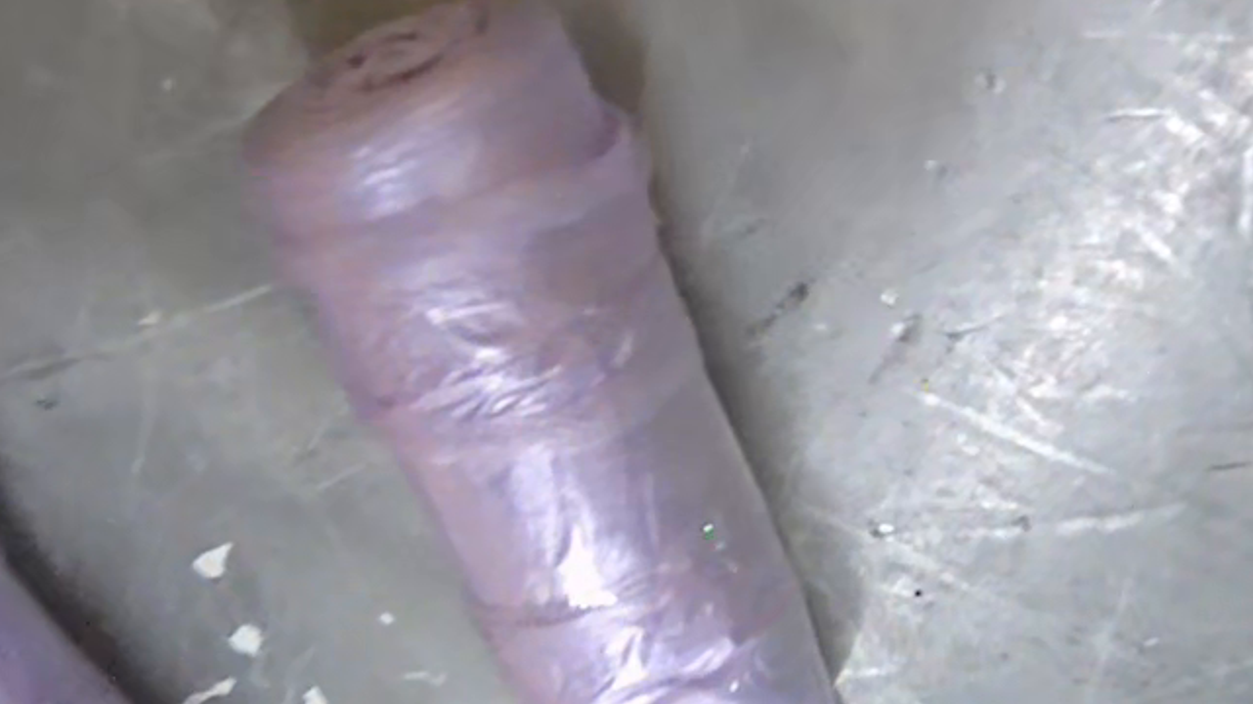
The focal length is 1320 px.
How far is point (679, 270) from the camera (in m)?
0.155
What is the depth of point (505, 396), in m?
0.126
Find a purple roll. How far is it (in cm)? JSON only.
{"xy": [444, 165], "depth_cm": 12.0}
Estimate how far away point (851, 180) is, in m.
0.149
